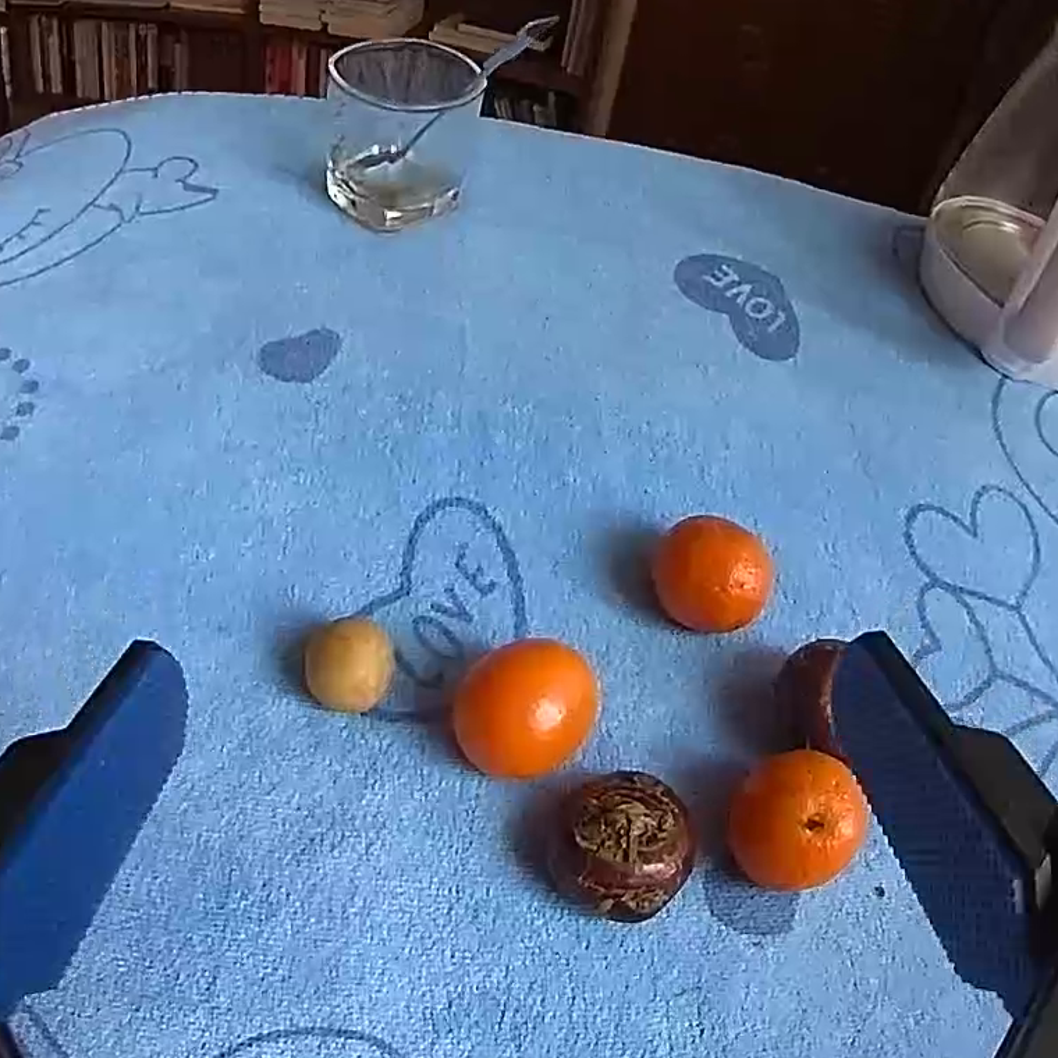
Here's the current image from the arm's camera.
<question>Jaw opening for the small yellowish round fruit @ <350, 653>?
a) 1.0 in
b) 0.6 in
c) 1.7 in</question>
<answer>a</answer>
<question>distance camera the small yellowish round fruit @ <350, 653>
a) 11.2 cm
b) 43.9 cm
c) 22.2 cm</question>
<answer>c</answer>
